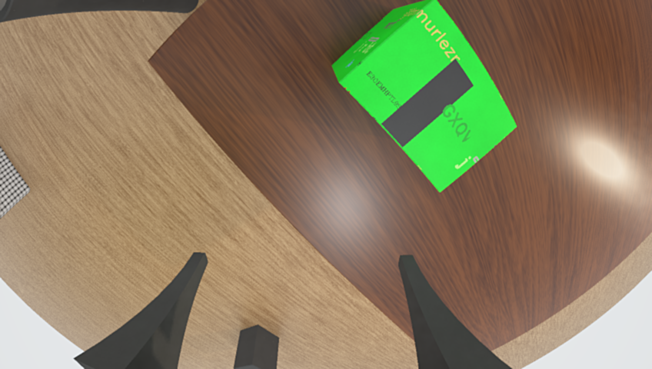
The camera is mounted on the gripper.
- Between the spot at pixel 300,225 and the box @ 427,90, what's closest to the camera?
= box @ 427,90
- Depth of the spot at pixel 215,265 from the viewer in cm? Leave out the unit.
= 128.3
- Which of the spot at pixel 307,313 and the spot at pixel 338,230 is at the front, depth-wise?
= spot at pixel 338,230
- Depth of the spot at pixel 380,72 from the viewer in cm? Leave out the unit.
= 15.1
